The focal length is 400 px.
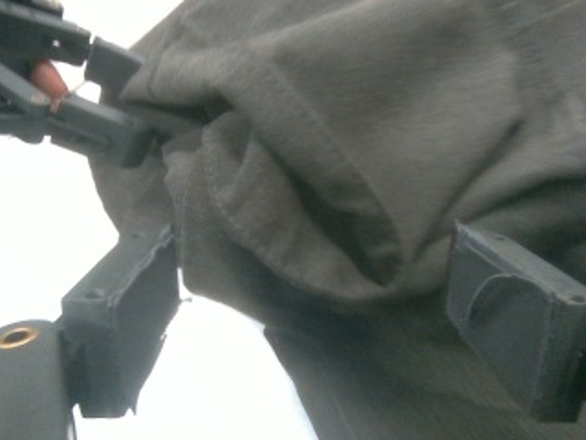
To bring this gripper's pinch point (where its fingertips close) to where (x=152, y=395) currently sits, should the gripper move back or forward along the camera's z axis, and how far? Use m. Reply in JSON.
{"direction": "forward", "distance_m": 0.062}

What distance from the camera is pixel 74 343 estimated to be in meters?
0.063

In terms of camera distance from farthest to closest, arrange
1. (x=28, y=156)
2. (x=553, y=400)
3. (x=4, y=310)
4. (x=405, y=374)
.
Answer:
(x=28, y=156), (x=4, y=310), (x=405, y=374), (x=553, y=400)

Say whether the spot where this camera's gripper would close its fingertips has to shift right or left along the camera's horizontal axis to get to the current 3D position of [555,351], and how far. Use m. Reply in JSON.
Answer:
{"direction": "right", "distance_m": 0.041}

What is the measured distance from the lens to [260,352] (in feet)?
0.586

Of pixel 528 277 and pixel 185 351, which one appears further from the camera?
pixel 185 351

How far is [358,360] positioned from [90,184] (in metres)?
0.202

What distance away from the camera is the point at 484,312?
0.282ft

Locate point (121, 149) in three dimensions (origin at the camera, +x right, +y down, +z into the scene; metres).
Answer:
(-0.074, -0.030, 0.168)

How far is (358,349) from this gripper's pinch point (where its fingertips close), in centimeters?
7.5

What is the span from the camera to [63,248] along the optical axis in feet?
0.753

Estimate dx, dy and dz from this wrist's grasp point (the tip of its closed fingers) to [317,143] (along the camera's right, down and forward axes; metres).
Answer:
(0.004, -0.033, 0.015)

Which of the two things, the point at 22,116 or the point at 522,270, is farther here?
the point at 22,116

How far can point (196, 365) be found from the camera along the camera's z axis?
0.179 metres

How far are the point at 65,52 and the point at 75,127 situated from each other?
2.84 inches

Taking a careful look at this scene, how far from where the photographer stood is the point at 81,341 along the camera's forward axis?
63mm

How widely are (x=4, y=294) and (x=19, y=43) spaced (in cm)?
13.6

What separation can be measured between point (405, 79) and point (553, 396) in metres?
0.096

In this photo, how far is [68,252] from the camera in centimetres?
22.7

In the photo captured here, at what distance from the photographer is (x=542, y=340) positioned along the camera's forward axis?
7.0 cm

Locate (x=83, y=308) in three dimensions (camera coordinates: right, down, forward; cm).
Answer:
(-3.4, 1.4, 6.3)

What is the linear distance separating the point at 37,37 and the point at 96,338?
19.7cm

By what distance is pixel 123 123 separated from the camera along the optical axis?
164 millimetres

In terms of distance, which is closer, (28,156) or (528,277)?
(528,277)

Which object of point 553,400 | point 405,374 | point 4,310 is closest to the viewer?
point 553,400

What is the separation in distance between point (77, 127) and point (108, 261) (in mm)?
114

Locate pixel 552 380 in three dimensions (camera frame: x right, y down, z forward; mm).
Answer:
(44, 27, 70)
